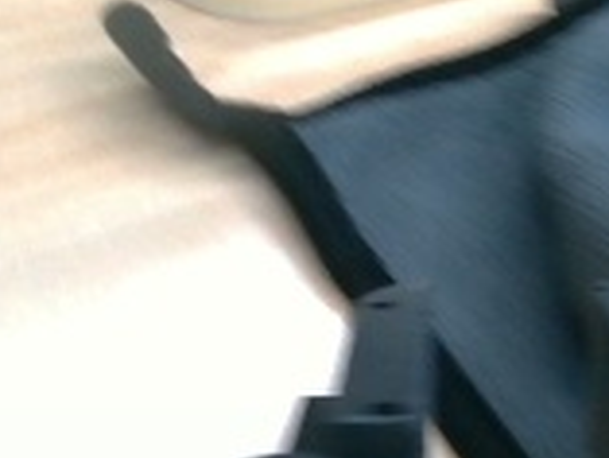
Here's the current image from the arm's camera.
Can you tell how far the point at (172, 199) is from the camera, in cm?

19.0 cm

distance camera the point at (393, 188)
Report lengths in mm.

204 mm

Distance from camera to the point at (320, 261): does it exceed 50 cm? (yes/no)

No

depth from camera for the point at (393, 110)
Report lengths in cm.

22.0 cm

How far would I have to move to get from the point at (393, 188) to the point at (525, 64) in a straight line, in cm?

6.5 cm

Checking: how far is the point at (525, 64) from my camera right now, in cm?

23.8 cm

